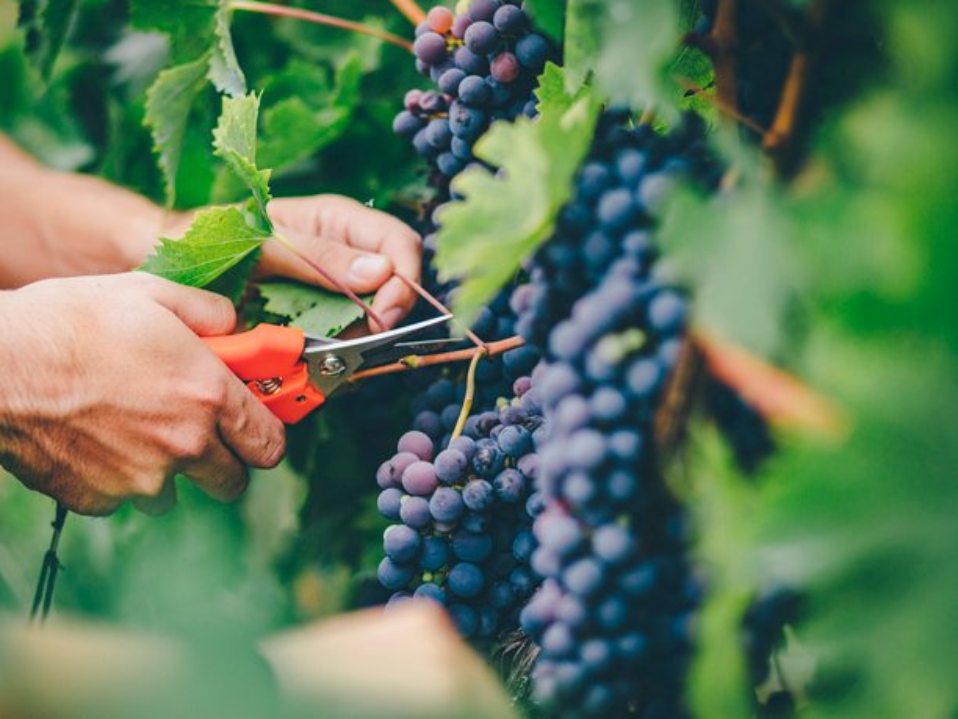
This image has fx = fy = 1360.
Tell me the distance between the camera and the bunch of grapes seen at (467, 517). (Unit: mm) The bunch of grapes seen at (467, 517) sits about 597 mm away.
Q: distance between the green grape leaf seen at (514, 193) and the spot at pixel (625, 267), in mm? Looks like 49 mm.
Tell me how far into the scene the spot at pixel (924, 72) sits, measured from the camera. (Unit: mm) The spot at pixel (924, 72) sits about 440 mm away.
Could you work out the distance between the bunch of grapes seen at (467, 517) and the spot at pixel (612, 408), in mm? Best guess: 129 mm.
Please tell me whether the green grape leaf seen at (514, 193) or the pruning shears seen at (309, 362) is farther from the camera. The pruning shears, it's more distant.
